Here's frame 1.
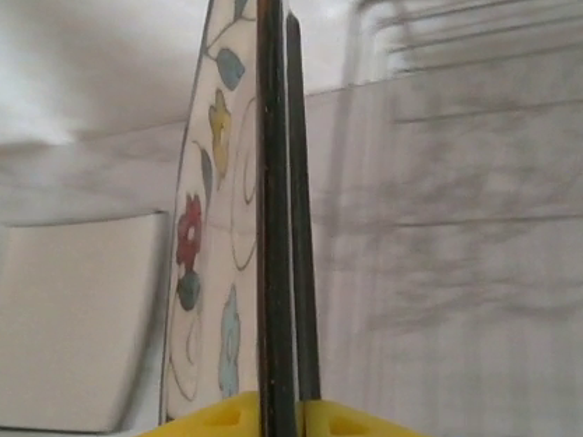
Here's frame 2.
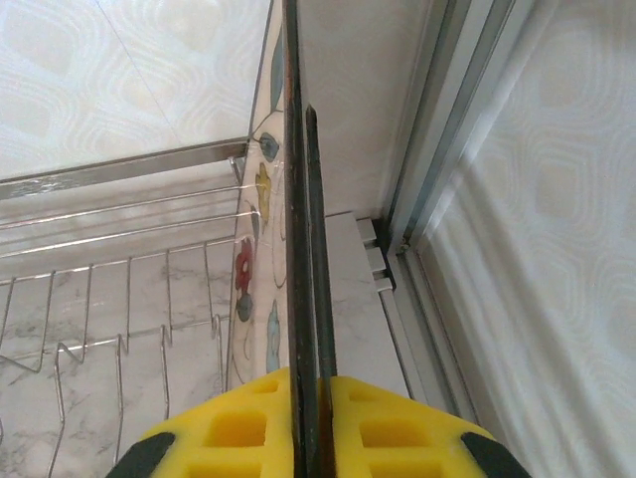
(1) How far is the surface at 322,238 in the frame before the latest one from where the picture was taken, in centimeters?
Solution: 51.4 cm.
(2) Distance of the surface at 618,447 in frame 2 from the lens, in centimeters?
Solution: Approximately 17.6 cm.
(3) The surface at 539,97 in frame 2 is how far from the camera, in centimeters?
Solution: 17.6 cm from the camera.
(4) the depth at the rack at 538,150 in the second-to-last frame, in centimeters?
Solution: I'd say 47.8 cm.
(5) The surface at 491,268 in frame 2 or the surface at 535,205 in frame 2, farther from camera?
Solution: The surface at 491,268 in frame 2 is farther.
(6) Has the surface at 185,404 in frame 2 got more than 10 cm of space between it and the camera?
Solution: Yes
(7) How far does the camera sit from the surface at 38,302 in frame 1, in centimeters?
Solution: Roughly 59.9 cm.
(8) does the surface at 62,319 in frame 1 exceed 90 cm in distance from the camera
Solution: No
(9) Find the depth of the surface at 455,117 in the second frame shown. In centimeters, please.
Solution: 21.9 cm from the camera.
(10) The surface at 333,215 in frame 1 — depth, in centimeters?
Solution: 52.1 cm or so.
